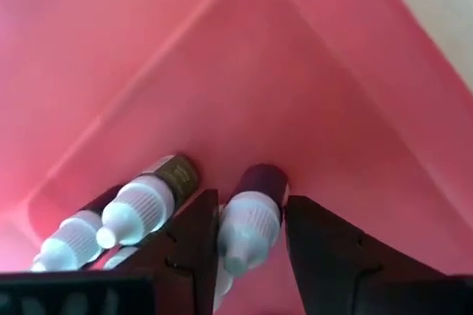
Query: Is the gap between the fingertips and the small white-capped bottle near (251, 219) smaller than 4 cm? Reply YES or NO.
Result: YES
